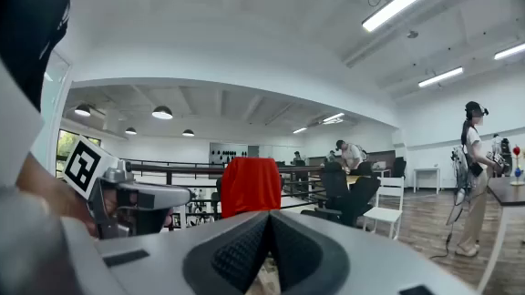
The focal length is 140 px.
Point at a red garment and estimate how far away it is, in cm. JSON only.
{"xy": [251, 181], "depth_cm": 88.3}
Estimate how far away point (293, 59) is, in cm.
241.4
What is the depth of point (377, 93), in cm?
344.0
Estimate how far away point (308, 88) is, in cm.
241.3
